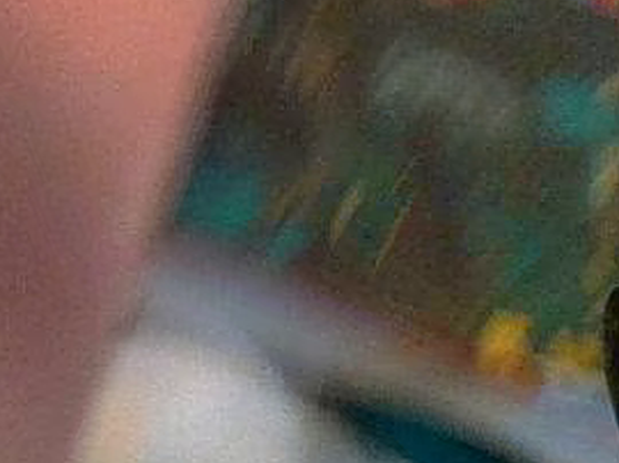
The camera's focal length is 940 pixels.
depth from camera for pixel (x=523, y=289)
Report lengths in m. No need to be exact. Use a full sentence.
Pixel (x=523, y=289) appears at a camera distance of 0.13 metres.

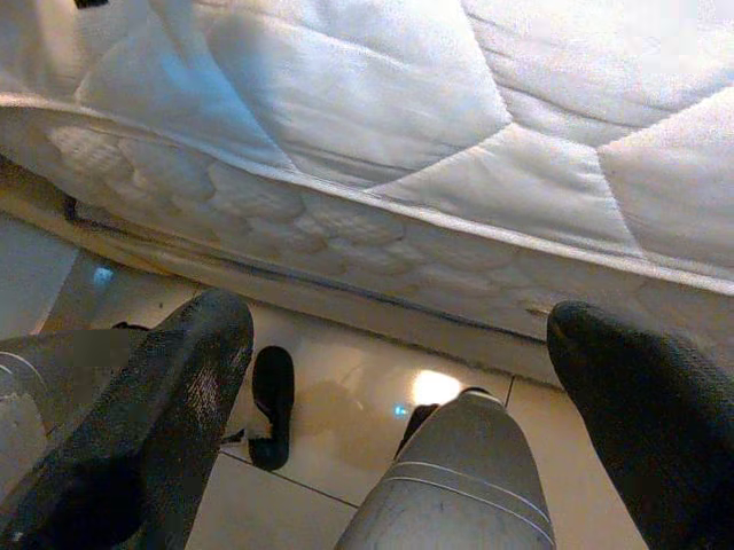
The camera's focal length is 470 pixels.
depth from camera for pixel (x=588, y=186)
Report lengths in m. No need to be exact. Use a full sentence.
Pixel (x=588, y=186) appears at a camera distance of 0.19 metres.

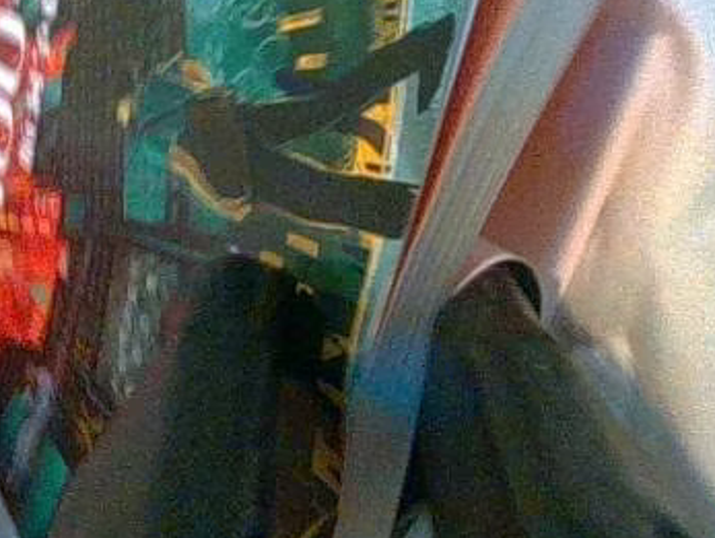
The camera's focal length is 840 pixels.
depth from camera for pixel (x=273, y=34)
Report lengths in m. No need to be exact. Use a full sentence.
Pixel (x=273, y=34) appears at a camera distance of 0.10 metres.

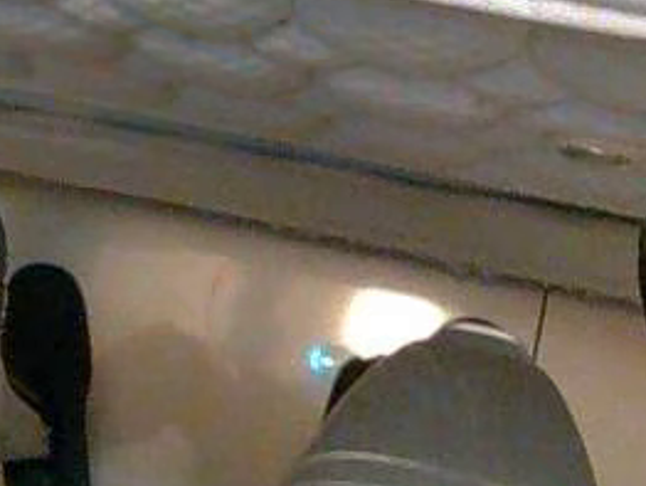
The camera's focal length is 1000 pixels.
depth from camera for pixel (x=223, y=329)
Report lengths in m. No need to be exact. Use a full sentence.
Pixel (x=223, y=329) appears at a camera distance of 0.72 metres.

